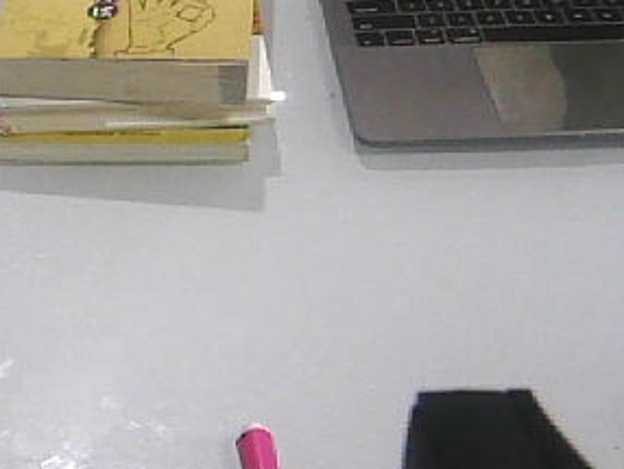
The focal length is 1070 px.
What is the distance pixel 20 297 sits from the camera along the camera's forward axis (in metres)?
0.52

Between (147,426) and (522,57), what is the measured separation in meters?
0.35

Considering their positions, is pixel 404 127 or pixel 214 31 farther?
pixel 404 127

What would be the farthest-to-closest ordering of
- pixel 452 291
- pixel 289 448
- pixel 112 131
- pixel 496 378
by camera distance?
1. pixel 112 131
2. pixel 452 291
3. pixel 496 378
4. pixel 289 448

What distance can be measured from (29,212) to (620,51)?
0.38m

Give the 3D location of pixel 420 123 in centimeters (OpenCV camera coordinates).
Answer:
(6.1, -6.4, 62.5)

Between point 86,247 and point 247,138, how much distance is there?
0.11m

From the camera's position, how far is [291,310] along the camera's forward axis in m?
0.53

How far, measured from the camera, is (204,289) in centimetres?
53.1

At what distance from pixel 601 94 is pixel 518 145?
0.07 meters

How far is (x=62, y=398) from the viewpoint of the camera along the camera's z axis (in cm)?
47.6

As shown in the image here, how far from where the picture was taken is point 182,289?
52.9cm

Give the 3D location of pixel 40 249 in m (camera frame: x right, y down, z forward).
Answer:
(-0.140, 0.008, 0.540)

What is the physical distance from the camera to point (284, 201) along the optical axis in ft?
1.91

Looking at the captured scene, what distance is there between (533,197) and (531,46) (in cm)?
13.3

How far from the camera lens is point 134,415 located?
0.47 m

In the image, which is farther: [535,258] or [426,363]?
[535,258]

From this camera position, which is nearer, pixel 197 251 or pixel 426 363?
pixel 426 363

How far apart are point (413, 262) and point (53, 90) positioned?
212 mm

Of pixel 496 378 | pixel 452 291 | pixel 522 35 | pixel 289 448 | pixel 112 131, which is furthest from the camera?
pixel 522 35

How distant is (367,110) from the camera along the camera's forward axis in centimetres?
63.0

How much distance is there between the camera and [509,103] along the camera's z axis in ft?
2.11

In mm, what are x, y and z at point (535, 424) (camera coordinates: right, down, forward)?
(21, 18, 106)
